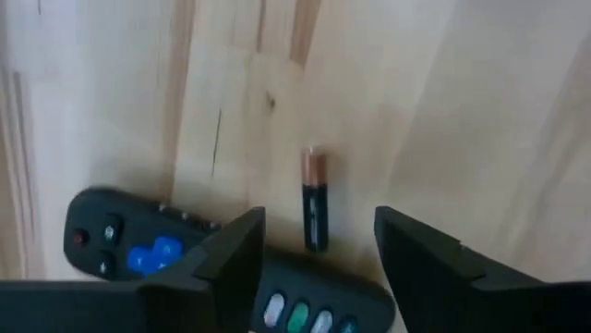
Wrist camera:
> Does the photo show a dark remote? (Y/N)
Y.
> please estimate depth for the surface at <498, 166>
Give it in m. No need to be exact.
0.11
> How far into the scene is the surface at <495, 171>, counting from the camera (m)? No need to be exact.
0.12
